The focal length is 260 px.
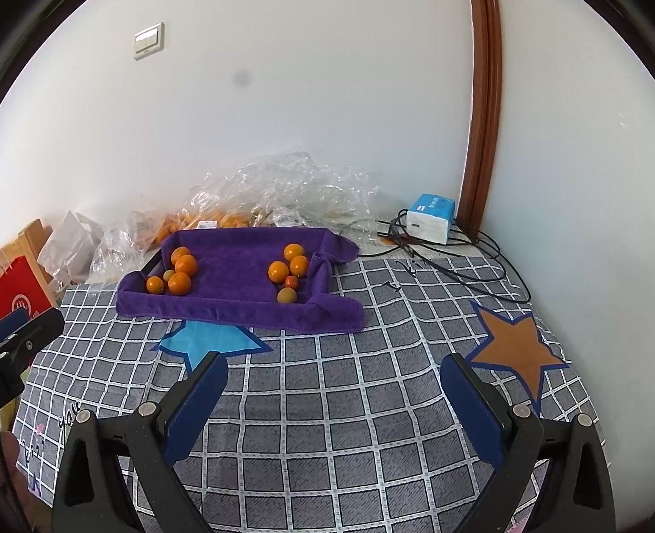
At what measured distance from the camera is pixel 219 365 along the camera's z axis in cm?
9.8

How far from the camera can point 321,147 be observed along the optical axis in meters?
0.552

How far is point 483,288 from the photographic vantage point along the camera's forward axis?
38.4cm

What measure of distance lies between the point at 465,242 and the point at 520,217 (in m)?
0.143

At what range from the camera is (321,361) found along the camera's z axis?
283mm

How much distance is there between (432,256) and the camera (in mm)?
469

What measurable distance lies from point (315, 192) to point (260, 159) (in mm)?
155

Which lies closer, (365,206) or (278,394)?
(278,394)

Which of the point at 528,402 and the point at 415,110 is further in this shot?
the point at 415,110

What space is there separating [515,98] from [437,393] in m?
0.601

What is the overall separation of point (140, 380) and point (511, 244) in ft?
2.354

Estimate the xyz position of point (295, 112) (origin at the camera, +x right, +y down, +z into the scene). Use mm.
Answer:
(-71, -341, 506)

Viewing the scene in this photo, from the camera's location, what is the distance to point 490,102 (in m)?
0.437

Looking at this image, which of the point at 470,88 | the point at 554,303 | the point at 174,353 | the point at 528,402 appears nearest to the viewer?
the point at 528,402

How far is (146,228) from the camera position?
0.471m

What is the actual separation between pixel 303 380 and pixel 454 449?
6.97 inches

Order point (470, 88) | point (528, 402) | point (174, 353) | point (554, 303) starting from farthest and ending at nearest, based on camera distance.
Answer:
point (470, 88) > point (554, 303) > point (174, 353) > point (528, 402)

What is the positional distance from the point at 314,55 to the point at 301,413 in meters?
0.639

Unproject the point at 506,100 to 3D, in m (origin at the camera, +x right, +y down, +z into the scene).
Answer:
(0.402, -0.388, 0.402)

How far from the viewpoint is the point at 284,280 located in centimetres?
38.7

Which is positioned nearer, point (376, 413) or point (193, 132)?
point (376, 413)

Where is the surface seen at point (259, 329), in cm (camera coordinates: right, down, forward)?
(-8.9, 8.1, 32.6)

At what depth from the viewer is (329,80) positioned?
1.538ft
